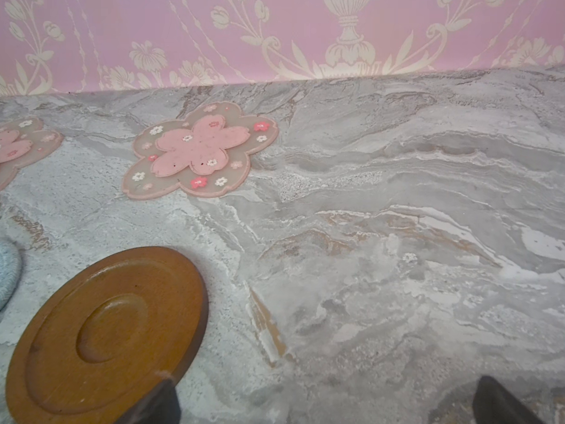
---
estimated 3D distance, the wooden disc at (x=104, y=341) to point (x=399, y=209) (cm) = 21.2
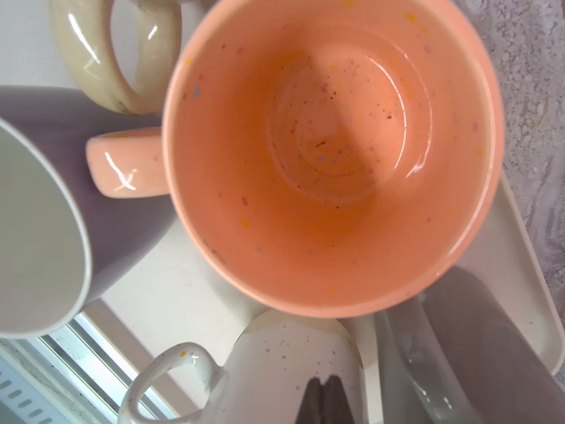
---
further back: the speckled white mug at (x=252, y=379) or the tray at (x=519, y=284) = tray
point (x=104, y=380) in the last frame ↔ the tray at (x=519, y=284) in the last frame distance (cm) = 32.0
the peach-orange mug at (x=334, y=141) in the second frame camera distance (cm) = 16.1
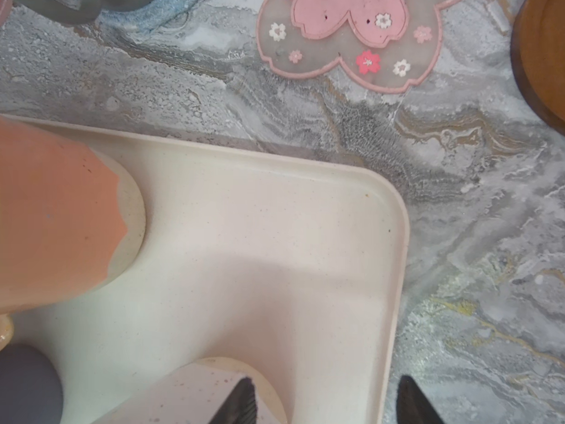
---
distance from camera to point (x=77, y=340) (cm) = 23.2
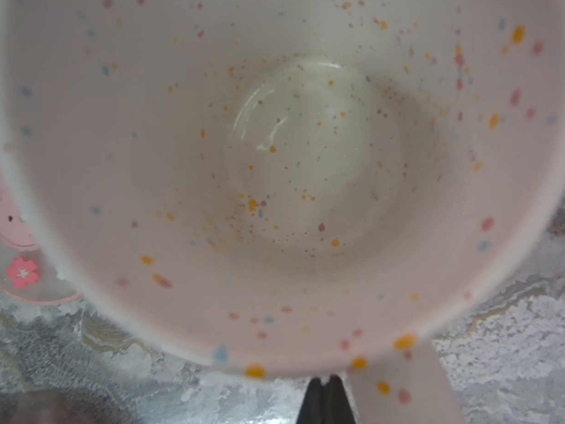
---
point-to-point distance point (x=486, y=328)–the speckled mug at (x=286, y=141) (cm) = 12.3
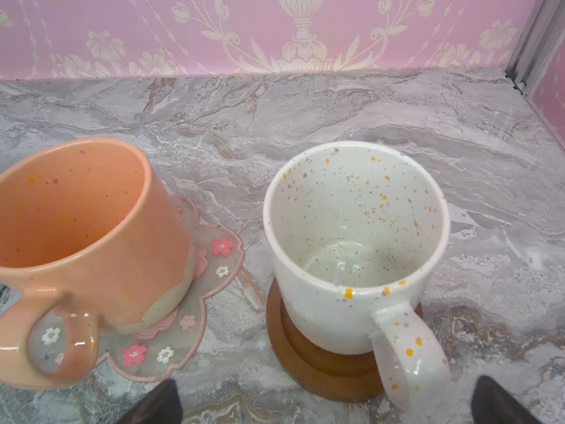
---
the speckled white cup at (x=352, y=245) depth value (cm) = 23.2
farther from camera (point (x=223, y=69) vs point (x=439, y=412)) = point (x=223, y=69)
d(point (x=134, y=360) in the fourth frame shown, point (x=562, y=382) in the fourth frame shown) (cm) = 20.4
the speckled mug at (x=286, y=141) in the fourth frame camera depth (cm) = 13.5
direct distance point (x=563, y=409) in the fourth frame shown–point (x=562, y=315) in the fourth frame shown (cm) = 4.1
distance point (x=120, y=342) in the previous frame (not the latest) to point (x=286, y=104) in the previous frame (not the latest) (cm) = 13.3
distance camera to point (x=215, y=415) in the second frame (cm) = 14.1
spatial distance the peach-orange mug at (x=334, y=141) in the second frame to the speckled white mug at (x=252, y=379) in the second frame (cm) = 11.8
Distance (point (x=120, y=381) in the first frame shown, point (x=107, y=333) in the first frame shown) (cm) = 3.7
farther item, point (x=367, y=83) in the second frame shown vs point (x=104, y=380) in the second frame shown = point (x=104, y=380) in the second frame shown
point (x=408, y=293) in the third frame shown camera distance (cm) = 17.8
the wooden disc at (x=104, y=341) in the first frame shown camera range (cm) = 20.2
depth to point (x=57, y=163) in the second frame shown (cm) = 10.9
